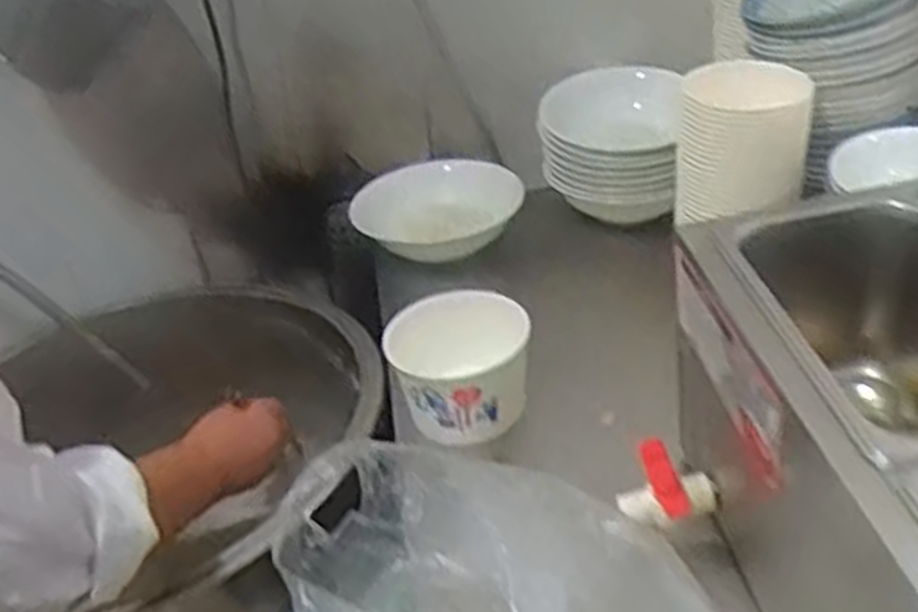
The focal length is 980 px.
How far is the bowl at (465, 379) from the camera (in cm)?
88.8
